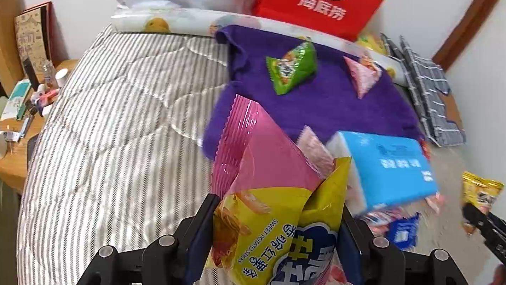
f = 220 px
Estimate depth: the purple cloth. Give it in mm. 321
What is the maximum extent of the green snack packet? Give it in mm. 72
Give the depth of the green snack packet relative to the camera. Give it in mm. 281
